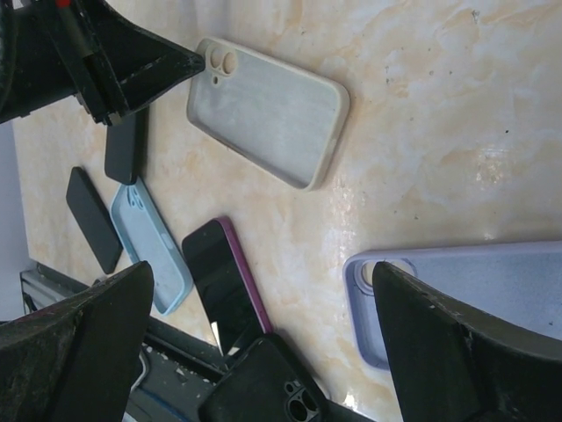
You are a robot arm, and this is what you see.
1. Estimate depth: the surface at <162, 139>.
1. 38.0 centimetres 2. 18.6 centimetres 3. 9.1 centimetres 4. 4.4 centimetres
1.
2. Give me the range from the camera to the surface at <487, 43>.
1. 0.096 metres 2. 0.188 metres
2.
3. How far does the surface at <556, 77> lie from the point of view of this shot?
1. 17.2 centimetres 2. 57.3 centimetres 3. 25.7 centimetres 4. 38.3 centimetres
1.
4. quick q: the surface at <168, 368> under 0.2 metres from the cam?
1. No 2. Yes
1.
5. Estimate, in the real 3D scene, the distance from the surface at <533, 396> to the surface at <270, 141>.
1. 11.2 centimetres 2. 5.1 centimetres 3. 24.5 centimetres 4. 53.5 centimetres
3.
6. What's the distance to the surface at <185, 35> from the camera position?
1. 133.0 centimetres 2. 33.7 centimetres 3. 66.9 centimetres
2.
